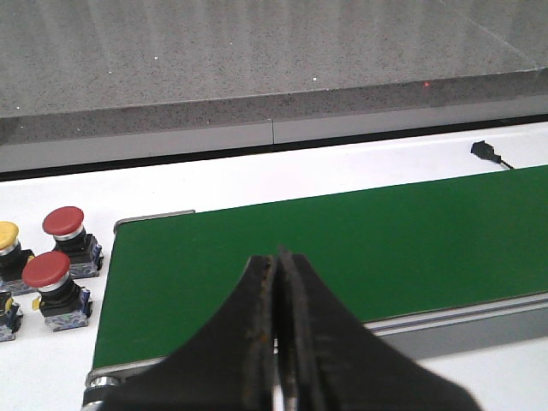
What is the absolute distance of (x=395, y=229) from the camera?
39.3cm

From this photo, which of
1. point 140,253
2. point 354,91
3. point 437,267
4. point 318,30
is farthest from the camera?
point 318,30

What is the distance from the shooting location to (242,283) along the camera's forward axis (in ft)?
0.325

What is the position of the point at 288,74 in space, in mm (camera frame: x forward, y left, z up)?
(596, -20, 159)

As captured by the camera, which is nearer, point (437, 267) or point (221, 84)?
point (437, 267)

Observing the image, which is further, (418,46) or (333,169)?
(418,46)

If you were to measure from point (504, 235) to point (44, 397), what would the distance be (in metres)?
0.420

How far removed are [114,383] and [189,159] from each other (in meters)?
0.363

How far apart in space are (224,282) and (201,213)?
0.297ft

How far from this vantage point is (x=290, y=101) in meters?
0.564

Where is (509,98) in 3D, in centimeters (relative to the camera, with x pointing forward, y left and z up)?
(61.3, -33.9, 12.7)

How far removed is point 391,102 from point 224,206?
27.3 centimetres

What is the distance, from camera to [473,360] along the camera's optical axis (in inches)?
14.29

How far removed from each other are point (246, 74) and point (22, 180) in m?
0.343

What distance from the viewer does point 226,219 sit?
1.348 ft

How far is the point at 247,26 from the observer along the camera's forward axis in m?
0.751

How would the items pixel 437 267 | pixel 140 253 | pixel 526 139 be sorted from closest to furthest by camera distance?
pixel 437 267 < pixel 140 253 < pixel 526 139

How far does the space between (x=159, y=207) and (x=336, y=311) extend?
474 millimetres

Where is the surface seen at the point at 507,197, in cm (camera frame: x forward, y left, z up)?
(41.9, -23.0, -1.1)

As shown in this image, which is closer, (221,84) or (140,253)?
(140,253)

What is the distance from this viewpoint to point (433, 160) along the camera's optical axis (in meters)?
0.587

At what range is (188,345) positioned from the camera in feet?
0.234

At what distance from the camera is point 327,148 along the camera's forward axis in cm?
62.0
